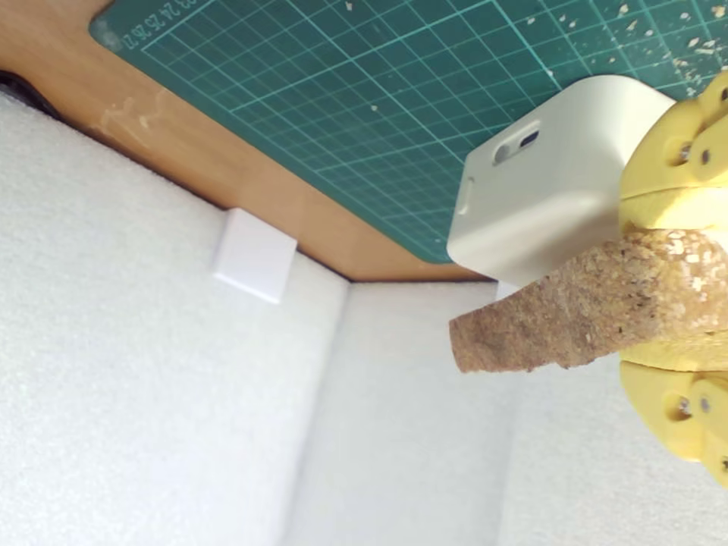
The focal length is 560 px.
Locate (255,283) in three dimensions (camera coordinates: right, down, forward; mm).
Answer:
(-98, 10, 497)

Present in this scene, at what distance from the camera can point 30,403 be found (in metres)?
0.371

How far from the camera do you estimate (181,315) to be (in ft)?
1.491

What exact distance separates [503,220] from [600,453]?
0.212 metres

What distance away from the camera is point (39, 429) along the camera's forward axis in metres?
0.374

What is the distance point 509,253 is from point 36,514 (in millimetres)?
358

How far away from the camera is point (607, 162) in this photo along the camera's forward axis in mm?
227

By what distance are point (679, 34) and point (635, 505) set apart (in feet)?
0.922

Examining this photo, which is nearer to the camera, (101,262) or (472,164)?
(472,164)

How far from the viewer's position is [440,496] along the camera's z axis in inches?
17.57

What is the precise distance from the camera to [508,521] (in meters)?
0.408

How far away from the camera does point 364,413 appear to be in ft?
1.713

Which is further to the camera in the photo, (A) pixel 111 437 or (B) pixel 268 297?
(B) pixel 268 297

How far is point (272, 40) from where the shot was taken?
26.7cm

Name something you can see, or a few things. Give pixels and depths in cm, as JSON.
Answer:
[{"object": "white block", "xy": [546, 197], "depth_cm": 24.0}]

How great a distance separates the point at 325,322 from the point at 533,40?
38.3 centimetres

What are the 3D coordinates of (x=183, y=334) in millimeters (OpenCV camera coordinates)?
(-151, 51, 454)

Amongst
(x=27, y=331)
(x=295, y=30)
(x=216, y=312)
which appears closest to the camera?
(x=295, y=30)
